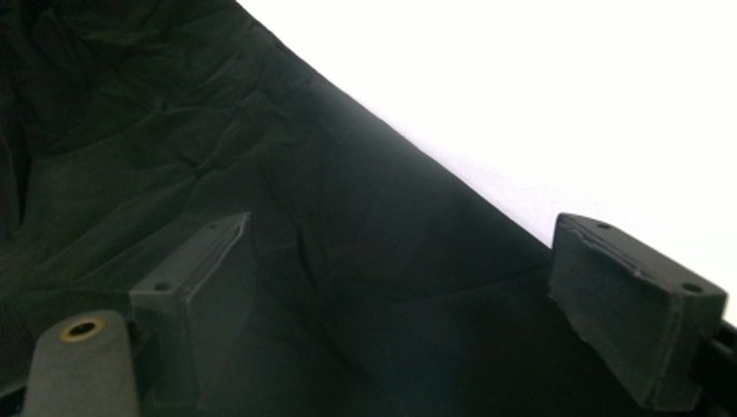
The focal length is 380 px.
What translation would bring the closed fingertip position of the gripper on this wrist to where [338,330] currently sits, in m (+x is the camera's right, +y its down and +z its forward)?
(-0.019, 0.035, 0.016)

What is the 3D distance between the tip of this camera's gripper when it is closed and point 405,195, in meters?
0.056

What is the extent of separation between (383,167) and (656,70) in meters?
0.160

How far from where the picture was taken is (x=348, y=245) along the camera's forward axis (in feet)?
0.506

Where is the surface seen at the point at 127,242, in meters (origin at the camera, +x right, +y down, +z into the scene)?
(-0.108, 0.015, 0.168)

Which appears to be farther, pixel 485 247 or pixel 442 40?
pixel 442 40

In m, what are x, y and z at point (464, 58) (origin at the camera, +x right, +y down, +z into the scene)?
(0.059, -0.092, 0.230)

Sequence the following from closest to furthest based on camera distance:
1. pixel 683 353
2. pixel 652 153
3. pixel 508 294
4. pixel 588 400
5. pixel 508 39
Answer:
pixel 683 353, pixel 588 400, pixel 508 294, pixel 652 153, pixel 508 39

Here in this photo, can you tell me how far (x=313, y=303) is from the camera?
0.451 ft

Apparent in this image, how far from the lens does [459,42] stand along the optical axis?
0.241 metres

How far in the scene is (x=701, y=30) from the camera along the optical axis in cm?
21.5

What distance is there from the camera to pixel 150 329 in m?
0.062

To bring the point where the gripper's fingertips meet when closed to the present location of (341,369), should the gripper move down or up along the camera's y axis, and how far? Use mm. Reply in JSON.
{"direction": "down", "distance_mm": 44}

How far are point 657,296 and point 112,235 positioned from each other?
19.8cm

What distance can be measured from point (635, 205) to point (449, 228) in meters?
0.079

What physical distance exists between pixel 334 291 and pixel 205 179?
3.52 inches

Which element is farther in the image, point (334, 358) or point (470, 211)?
point (470, 211)

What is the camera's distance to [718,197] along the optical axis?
0.502 ft

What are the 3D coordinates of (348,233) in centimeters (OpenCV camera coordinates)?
(-0.8, 1.1, 15.9)

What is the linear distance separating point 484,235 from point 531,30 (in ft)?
0.535

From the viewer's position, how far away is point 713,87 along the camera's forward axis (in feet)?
0.617

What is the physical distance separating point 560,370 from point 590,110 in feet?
0.459

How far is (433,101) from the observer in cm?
21.1

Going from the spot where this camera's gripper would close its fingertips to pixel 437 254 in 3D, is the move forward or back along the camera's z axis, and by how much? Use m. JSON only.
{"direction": "forward", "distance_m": 0.034}

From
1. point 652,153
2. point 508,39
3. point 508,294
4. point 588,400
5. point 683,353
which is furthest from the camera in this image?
point 508,39

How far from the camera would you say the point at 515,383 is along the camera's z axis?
4.22 inches

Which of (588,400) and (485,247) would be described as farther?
(485,247)
